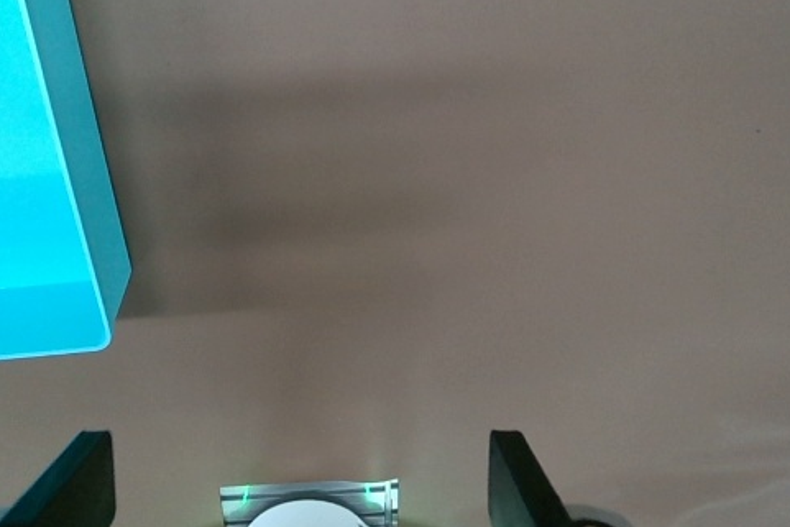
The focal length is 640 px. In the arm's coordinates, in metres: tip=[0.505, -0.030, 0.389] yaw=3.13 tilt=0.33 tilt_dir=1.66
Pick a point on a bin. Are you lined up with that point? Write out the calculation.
Bin: pixel (59, 130)
Spot straight below the gripper: (313, 83)
Offset right in the picture: about -0.167 m
Offset up in the picture: about -0.001 m
Picture right, in the arm's axes = (cos(yaw), sin(yaw)) = (cos(3.13), sin(3.13)) = (-1.000, 0.012)
Picture up, in the arm's axes = (-sin(yaw), cos(yaw)) = (-0.012, -1.000)
Move = offset right * picture right + offset up * picture up = -0.167 * (-1.000, 0.012) + (-0.001) * (-0.012, -1.000) = (0.167, -0.001) m
Target = tip + move = (0.505, -0.030) + (0.167, -0.001) = (0.672, -0.031) m
Length of the move = sqrt(0.167^2 + (-0.001)^2) = 0.167 m
Lined up (within 0.02 m)? 0.167 >= 0.02, so no
